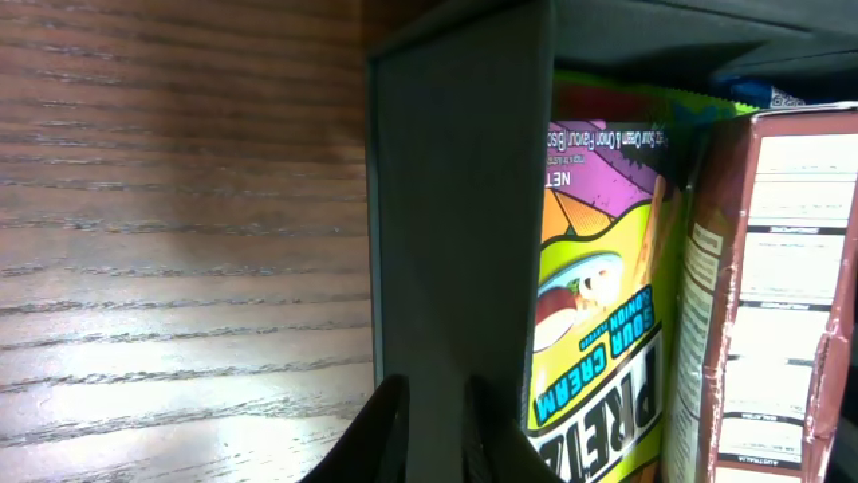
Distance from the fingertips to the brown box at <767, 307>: 12 centimeters.
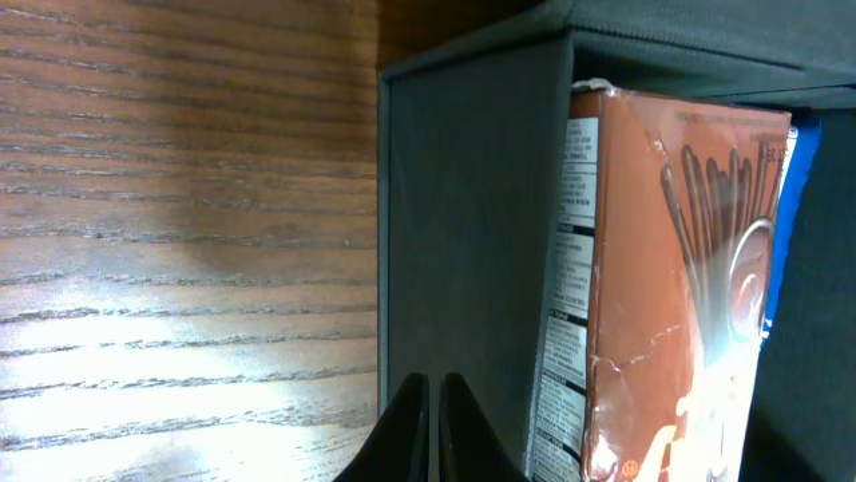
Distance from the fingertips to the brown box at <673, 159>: 7 centimeters.
